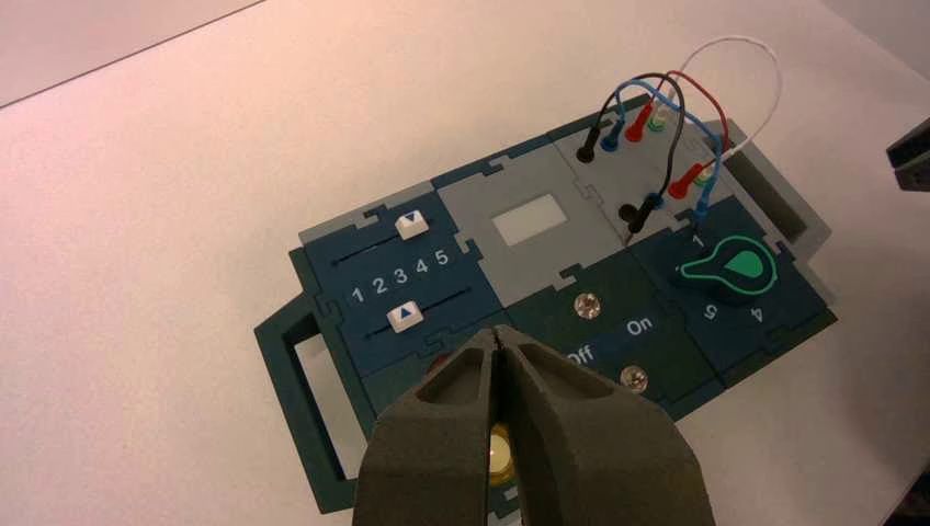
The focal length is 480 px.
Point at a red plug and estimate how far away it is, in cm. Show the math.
Location: (634, 132)
Edge pixels: (629, 140), (652, 110)
Apparent size = √((652 - 629)² + (140 - 110)²) = 38 px
Physical size ≈ 3.0 cm
Depth = focal length × physical size / apparent size = 480 × 3.0 / 38 = 37.9 cm
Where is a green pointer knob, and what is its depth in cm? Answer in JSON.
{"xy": [737, 265], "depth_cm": 30.5}
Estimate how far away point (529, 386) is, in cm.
9.6
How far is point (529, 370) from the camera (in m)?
0.100
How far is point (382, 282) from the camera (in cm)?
31.1
